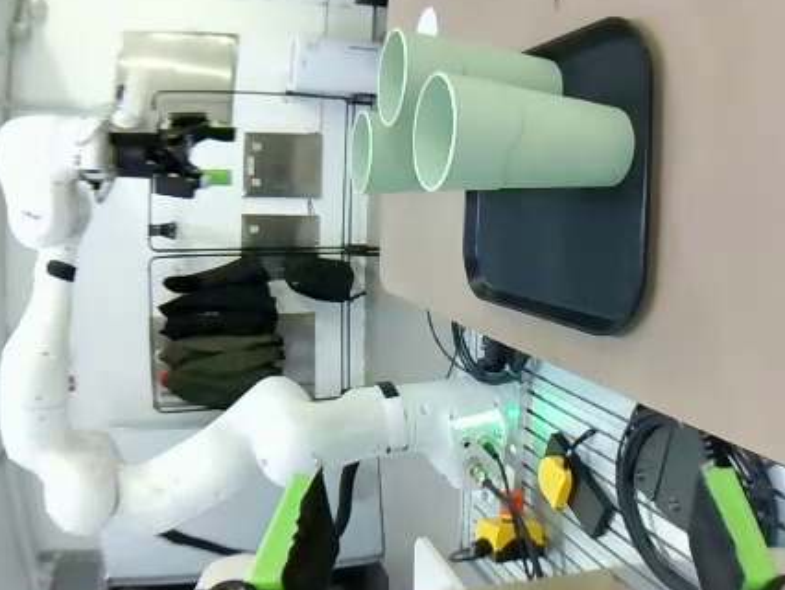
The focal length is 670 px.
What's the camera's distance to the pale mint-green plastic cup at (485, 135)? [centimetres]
44.7 cm
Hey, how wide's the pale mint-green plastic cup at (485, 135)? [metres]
0.073 m
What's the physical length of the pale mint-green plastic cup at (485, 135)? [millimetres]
172 mm
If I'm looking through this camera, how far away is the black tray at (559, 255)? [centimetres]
62.4 cm
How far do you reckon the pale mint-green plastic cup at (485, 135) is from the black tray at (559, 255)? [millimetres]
202 mm
